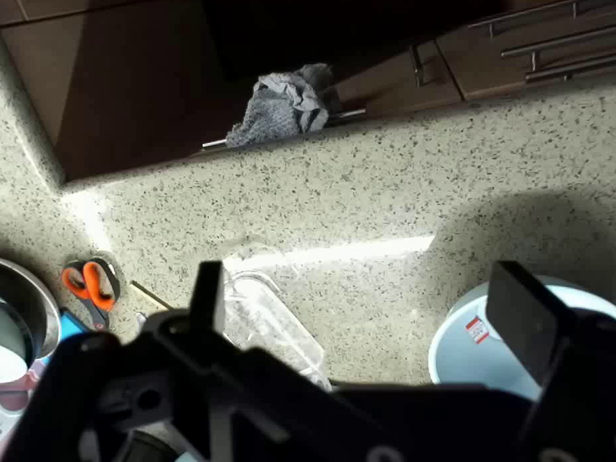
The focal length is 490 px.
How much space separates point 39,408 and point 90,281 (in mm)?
563

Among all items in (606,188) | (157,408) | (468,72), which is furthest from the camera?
(468,72)

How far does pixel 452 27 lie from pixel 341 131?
2.468 feet

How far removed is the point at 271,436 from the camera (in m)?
0.08

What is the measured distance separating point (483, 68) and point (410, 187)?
287 millimetres

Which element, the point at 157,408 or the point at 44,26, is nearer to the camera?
the point at 157,408

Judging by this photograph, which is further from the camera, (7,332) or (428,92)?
(428,92)

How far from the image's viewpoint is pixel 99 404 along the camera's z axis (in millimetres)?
89

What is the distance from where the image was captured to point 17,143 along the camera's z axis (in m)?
0.54

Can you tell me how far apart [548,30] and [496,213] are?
43.5 centimetres

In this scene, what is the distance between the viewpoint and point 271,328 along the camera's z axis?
60.3 cm

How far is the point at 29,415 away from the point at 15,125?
55.0 cm

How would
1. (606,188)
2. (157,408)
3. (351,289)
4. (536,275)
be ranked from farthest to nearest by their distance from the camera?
1. (351,289)
2. (536,275)
3. (606,188)
4. (157,408)

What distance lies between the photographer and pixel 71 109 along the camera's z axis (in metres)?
0.63

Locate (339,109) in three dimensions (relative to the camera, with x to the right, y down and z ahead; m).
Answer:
(0.038, -0.151, 0.616)

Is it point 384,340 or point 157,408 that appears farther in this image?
point 384,340

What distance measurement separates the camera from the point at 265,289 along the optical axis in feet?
1.90

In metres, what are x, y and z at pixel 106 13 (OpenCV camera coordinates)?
(-0.320, -0.346, 0.755)

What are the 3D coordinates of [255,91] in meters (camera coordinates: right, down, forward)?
(-0.066, -0.175, 0.613)

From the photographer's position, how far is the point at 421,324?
1.913 feet

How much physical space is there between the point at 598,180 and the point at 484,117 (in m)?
0.12

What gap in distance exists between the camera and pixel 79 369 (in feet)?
0.31

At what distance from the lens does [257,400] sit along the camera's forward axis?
0.08 meters
